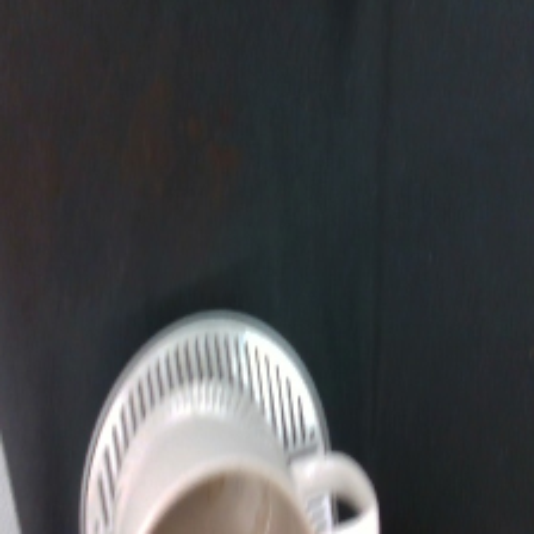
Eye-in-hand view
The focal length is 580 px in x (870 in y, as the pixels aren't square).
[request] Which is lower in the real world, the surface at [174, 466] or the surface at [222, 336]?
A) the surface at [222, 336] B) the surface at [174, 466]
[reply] A
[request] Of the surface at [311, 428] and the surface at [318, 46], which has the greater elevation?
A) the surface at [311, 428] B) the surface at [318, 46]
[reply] A
